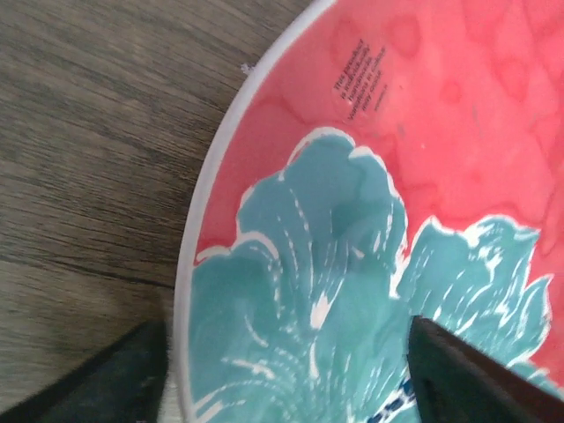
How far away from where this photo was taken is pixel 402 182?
4.43 inches

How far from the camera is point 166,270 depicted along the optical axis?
0.10m

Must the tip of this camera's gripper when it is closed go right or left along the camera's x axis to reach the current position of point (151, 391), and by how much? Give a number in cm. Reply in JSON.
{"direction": "left", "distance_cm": 3.2}

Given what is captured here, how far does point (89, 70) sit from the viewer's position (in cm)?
8.3

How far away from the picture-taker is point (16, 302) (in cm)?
8.3

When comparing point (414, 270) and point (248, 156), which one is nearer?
point (248, 156)

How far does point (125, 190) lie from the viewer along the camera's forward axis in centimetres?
9.0

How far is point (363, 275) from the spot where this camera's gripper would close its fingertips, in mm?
33

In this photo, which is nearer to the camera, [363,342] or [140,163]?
[140,163]

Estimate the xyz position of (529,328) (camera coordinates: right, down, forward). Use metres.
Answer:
(0.110, 0.051, 0.154)

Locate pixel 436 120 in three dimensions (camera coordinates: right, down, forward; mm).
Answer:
(50, -31, 113)

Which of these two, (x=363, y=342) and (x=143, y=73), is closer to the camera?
(x=143, y=73)

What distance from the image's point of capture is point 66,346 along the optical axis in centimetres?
8.9

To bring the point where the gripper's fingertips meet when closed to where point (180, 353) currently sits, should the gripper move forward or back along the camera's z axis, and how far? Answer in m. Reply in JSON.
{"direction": "back", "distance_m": 0.018}

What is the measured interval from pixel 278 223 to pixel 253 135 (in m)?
0.02

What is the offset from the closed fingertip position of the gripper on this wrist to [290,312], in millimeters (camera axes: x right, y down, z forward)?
(1, -8, 1)

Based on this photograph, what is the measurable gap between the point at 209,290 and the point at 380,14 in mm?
80

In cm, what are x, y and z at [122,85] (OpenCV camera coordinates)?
(-4.1, -3.3, 8.7)

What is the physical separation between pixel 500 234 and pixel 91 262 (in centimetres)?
14.6

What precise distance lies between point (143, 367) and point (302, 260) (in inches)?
1.82

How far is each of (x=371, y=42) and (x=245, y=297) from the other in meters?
0.07

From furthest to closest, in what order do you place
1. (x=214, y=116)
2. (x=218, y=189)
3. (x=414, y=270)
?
1. (x=414, y=270)
2. (x=214, y=116)
3. (x=218, y=189)

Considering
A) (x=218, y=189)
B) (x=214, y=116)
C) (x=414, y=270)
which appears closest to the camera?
(x=218, y=189)

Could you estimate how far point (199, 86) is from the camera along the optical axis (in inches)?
3.71

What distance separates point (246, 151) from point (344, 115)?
0.03m

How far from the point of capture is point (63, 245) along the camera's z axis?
0.09 m

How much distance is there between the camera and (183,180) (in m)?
0.10
